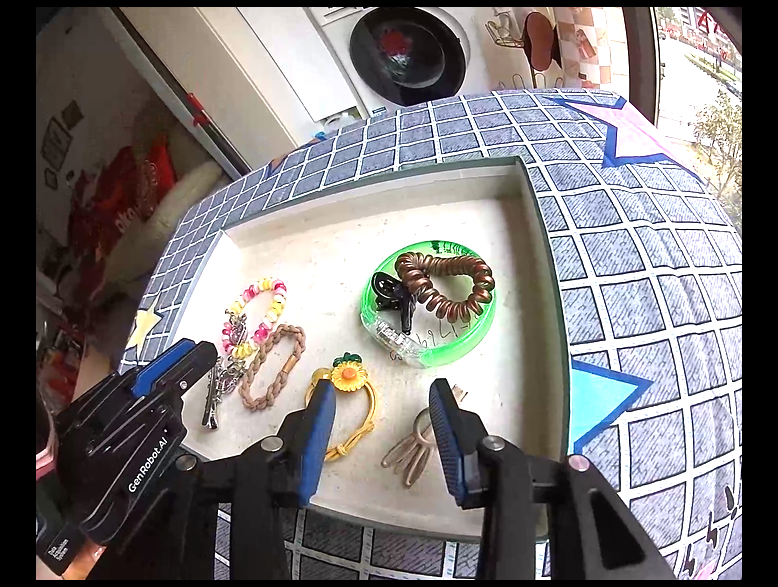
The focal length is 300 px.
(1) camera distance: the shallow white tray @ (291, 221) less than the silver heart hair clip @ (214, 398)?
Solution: no
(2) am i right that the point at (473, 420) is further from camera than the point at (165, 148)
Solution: no
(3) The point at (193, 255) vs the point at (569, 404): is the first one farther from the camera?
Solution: yes
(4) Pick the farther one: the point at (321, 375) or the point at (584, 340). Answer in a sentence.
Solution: The point at (321, 375) is further.
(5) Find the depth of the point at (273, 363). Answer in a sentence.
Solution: The point at (273, 363) sits about 7.4 inches away.
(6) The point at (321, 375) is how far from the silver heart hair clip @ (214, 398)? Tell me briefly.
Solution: Just about 4.1 inches.
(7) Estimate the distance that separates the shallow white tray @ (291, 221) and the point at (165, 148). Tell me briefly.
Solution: About 62.2 inches apart.
